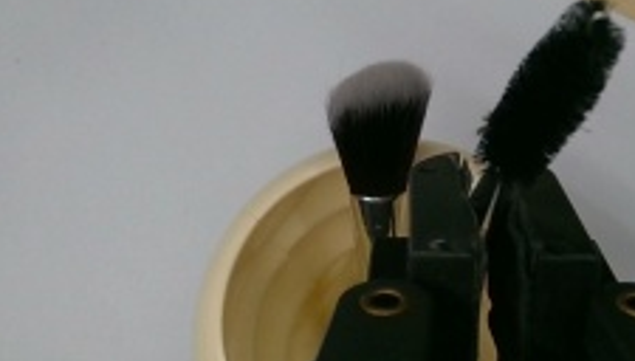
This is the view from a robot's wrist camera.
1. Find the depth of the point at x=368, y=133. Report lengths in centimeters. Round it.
About 15 centimeters
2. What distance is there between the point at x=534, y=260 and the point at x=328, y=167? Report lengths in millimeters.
About 102 millimeters
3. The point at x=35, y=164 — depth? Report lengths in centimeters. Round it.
About 34 centimeters
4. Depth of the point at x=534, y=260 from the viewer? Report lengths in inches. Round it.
About 3 inches
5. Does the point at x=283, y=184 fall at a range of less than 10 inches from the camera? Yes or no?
Yes
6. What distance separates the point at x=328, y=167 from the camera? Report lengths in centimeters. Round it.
About 17 centimeters
